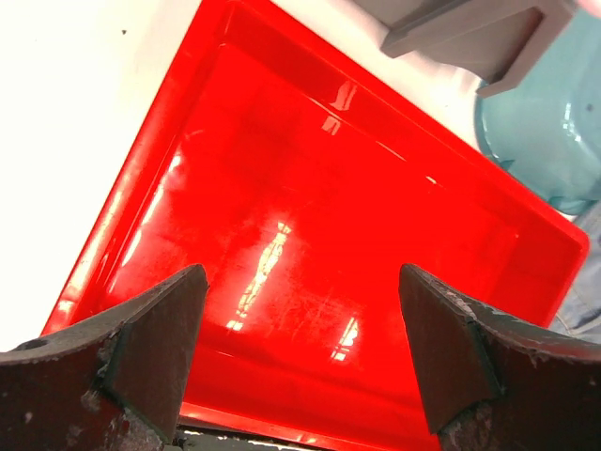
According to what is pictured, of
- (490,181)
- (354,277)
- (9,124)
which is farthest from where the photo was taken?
(354,277)

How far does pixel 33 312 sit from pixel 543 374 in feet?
1.17

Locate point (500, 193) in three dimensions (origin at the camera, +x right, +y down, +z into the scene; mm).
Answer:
(182, -30, 340)

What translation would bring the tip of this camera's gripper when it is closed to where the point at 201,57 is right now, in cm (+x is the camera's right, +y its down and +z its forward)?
(-7.0, -13.5, 10.3)

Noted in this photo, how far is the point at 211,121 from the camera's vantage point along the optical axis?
309mm

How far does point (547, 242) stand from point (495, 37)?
0.771ft

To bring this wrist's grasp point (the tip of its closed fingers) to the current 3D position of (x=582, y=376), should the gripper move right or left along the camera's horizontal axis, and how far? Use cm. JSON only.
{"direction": "right", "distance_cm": 4.2}

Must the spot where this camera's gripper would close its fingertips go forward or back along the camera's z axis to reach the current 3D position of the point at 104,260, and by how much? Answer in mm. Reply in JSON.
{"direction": "forward", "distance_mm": 112}

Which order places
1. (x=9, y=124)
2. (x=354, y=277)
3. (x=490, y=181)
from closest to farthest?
1. (x=9, y=124)
2. (x=490, y=181)
3. (x=354, y=277)

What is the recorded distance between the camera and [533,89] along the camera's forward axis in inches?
13.81

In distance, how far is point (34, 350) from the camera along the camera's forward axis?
69 millimetres

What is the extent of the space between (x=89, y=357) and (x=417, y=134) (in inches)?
11.70

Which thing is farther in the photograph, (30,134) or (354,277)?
(354,277)

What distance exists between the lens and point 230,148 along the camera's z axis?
0.32 metres

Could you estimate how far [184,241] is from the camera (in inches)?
12.58

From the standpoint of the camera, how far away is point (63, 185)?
0.28 meters

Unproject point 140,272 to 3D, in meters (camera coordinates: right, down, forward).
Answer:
(-0.142, 0.041, 0.312)

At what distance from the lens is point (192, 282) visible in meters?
0.13

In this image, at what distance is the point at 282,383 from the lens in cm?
36.7

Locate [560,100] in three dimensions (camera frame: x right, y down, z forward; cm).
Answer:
(23.8, -11.7, 34.0)

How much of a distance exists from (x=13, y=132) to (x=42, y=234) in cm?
7.9

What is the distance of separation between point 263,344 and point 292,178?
0.540 feet

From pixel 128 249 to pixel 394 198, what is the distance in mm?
257

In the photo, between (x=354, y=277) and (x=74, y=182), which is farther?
(x=354, y=277)

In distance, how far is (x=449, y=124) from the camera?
0.39 meters

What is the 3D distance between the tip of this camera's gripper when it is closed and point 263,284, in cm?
20.9

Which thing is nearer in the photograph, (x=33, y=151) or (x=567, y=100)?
(x=33, y=151)
